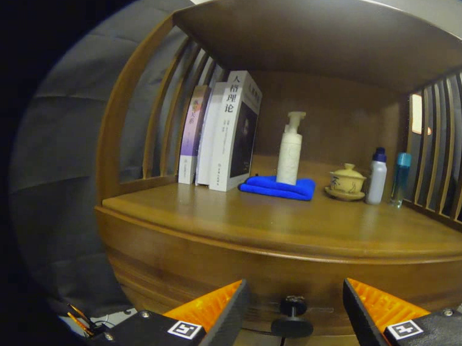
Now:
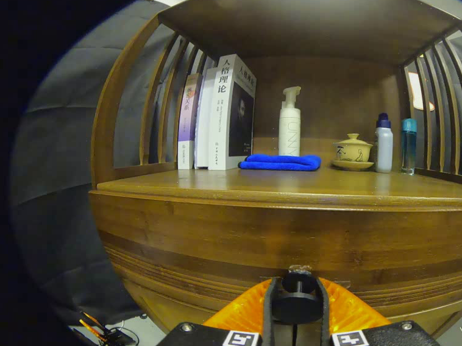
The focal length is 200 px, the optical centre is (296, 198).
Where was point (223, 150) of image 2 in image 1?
[225, 171]
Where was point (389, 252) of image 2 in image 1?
hidden
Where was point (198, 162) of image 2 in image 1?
[199, 179]
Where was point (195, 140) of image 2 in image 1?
[198, 157]
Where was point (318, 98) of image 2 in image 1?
[321, 119]
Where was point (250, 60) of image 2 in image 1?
[259, 73]
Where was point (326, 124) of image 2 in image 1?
[325, 146]
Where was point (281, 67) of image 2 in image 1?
[289, 84]
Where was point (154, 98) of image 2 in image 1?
[161, 107]
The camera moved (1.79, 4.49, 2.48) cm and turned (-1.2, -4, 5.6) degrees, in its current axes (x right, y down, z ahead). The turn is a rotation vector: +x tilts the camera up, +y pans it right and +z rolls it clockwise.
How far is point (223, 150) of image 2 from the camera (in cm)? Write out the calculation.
Same point in image 1: (225, 171)
Lens distortion: too large to triangulate
Depth ≈ 32.1 cm
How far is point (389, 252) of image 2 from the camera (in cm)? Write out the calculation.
Same point in image 1: hidden, so can't triangulate
Depth ≈ 14.1 cm
